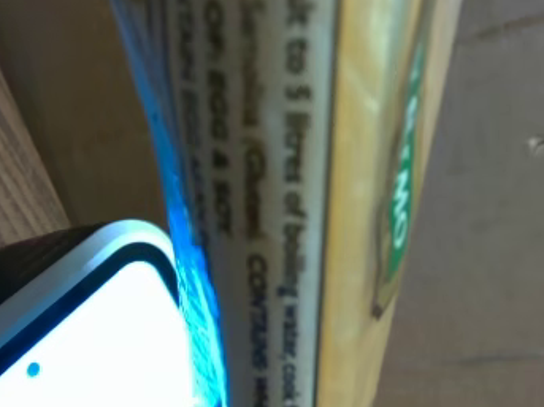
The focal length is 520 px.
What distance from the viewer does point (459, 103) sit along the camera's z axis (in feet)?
0.687

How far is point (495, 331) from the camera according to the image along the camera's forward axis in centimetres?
23.8

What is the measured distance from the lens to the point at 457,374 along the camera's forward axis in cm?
25.1

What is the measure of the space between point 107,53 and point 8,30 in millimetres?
50

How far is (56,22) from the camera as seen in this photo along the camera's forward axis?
0.805 feet

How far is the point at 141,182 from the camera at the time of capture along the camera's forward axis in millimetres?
266

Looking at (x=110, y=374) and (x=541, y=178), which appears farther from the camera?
(x=541, y=178)

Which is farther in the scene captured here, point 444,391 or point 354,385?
point 444,391

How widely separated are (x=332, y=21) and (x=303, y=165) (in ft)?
0.047

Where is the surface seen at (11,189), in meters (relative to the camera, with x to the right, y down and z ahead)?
(-0.116, -0.006, 0.235)

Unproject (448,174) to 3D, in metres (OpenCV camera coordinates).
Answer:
(0.076, -0.012, 0.221)

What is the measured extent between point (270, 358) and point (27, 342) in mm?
106

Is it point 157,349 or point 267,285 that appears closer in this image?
point 267,285

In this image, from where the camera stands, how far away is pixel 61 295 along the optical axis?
15.0cm

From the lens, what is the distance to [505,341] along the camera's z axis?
238 millimetres

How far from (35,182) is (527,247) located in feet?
0.746

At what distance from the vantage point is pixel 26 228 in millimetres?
237

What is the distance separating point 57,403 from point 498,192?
0.603 feet

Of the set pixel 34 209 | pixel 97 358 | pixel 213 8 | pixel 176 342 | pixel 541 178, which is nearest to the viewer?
pixel 213 8

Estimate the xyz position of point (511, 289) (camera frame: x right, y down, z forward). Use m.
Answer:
(0.109, 0.039, 0.229)

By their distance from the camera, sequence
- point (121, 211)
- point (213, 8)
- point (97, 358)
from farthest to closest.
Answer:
point (121, 211)
point (97, 358)
point (213, 8)

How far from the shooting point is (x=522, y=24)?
194 millimetres

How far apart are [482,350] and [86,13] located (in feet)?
0.805
